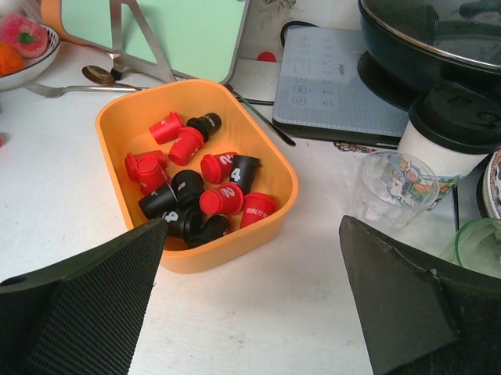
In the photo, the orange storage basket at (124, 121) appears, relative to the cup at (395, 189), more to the left.
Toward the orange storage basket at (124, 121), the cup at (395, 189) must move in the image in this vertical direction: up.
